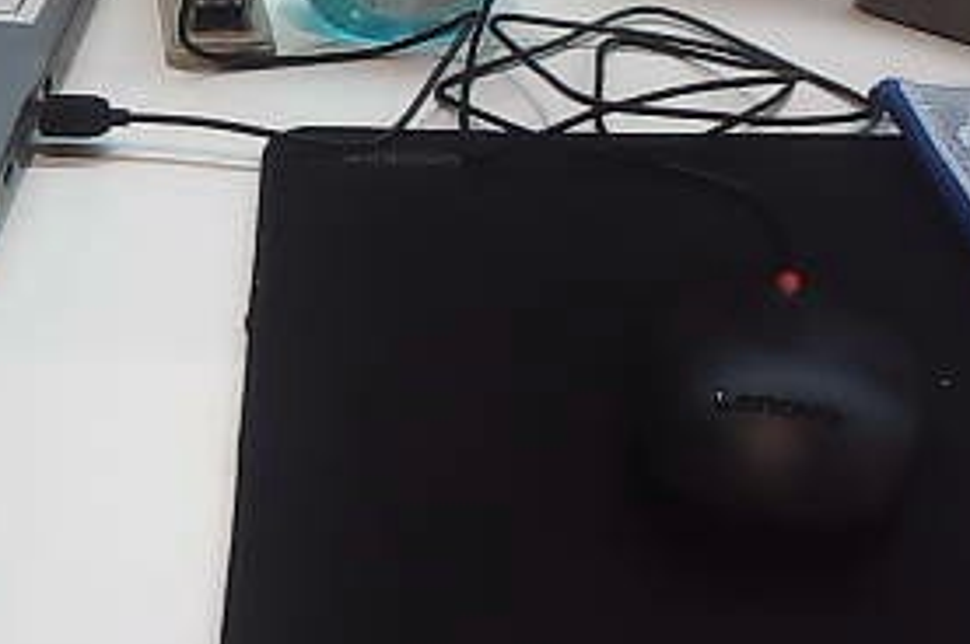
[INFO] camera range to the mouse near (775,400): 13.2 inches
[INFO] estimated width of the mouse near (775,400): 2.4 inches
